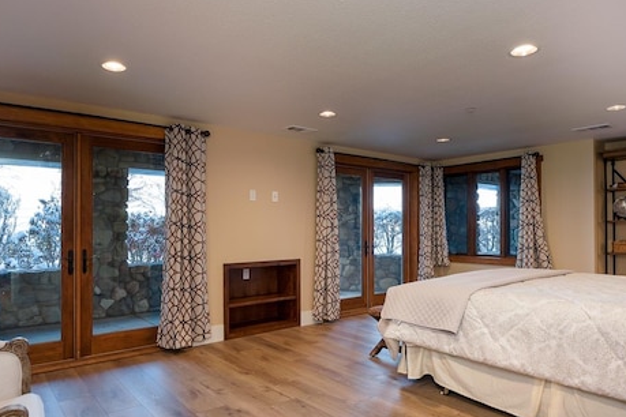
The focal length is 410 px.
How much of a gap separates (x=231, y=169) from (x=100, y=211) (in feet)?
4.80

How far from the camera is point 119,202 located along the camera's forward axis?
400 centimetres

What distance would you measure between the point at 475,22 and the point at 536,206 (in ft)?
13.5

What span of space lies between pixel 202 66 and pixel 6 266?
245cm

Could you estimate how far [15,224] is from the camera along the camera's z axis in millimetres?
3458

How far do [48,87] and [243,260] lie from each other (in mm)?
2573

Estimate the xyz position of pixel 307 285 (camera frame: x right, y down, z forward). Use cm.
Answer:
(-8, 102, 536)

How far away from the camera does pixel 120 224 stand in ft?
13.1

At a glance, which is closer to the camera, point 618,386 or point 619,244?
point 618,386

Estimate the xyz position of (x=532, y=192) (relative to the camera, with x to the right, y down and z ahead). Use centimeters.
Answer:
(297, -21, 572)

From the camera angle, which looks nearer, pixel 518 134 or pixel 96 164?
pixel 96 164

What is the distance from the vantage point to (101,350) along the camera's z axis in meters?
3.79

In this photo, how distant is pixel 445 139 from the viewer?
5.42 m

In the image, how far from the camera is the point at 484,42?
259cm

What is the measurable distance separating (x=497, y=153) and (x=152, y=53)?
529 centimetres

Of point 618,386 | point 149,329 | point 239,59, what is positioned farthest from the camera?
point 149,329

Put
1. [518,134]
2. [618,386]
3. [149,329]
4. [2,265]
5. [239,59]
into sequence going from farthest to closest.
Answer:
1. [518,134]
2. [149,329]
3. [2,265]
4. [239,59]
5. [618,386]

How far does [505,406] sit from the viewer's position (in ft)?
8.84

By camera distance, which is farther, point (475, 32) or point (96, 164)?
point (96, 164)

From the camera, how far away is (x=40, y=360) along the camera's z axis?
3472 millimetres

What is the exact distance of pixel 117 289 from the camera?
13.0 feet

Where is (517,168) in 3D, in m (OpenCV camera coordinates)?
(2.99, -0.58, 6.17)

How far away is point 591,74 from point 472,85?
800mm
